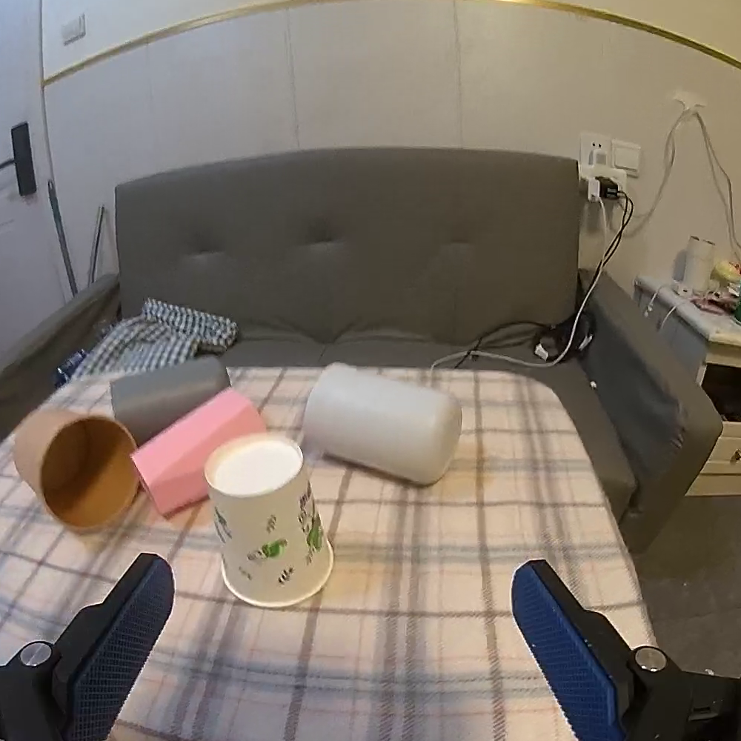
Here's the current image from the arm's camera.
Query: distance from camera to the leaf-print paper cup @ [276, 553] (millimeters)? Roughly is fine. Digits only.
Result: 235
Query: How wide is the leaf-print paper cup @ [276, 553] where the fingers would close on it (millimeters)? Roughly is fine. Digits only.
Result: 55
Query: How much is the distance from the leaf-print paper cup @ [276, 553] to the checked cloth @ [396, 696] (millimeters)? Roughly is fine. Digits only.
Result: 98
Query: Distance of the checked cloth @ [396, 696] from the lens (millimeters)? Roughly is fine. Digits only.
Result: 202
